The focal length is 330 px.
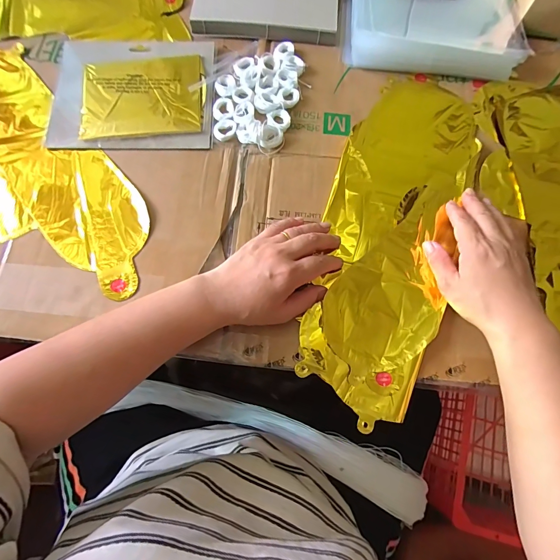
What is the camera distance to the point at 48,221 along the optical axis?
374 mm

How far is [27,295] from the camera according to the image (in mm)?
345

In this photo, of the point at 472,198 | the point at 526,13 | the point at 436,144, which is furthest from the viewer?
the point at 526,13

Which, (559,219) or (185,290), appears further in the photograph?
(559,219)

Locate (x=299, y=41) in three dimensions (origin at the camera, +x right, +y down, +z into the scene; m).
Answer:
(0.027, -0.324, 0.450)

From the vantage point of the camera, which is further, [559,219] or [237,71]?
[237,71]

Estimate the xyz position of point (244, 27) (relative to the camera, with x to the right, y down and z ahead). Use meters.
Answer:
(-0.049, -0.347, 0.455)

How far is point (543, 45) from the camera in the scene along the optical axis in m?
0.465

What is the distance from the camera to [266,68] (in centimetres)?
43.0

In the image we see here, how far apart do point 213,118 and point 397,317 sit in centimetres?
32.0

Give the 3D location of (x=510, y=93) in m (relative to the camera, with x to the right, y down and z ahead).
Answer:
(0.300, -0.242, 0.430)

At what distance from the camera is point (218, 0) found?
462 mm

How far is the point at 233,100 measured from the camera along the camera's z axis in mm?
416

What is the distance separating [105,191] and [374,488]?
513 millimetres

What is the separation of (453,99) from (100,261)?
47.5cm

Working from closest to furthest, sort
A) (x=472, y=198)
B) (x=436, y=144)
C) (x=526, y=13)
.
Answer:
1. (x=472, y=198)
2. (x=436, y=144)
3. (x=526, y=13)

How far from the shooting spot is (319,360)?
1.095 ft

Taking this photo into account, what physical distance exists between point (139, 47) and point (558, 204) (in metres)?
0.566

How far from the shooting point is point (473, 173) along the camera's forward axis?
0.384 m

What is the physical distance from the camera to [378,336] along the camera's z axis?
33.7 centimetres

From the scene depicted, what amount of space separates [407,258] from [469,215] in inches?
2.96

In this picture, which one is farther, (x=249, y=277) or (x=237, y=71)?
(x=237, y=71)

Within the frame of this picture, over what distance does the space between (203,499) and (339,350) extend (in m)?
0.175
